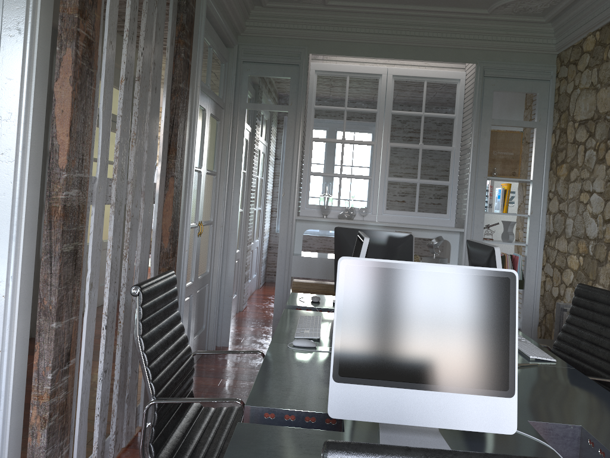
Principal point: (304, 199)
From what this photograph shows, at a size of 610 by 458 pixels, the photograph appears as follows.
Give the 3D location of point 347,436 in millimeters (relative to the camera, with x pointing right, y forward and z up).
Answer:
(115, 1428, -640)

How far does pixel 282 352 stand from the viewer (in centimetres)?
216

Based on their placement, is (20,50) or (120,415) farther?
(120,415)

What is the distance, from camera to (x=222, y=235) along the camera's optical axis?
459 centimetres

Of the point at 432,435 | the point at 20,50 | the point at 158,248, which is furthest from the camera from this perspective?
the point at 158,248

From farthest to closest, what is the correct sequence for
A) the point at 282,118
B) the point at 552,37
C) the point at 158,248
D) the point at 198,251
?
the point at 282,118, the point at 552,37, the point at 198,251, the point at 158,248

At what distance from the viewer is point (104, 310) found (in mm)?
2378

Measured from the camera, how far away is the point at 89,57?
1.94 metres

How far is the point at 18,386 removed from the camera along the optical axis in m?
2.19

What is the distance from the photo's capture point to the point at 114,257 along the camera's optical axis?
2.42m

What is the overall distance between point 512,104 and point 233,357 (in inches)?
155

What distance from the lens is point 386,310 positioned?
4.61ft

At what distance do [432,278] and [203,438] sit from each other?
1.16 metres

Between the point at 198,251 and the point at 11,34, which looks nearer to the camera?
the point at 11,34

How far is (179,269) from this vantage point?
3.35 meters

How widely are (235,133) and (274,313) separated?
5.40 ft

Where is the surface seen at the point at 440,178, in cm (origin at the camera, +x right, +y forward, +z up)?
(128, 499, 20)

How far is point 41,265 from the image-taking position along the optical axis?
1.84 metres

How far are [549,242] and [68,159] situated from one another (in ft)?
13.0

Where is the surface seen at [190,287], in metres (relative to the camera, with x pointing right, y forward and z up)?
(-0.84, 3.87, -0.64)

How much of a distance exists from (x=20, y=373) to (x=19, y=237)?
1.88 ft

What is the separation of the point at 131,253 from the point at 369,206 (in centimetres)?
280

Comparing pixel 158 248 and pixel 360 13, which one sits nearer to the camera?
pixel 158 248
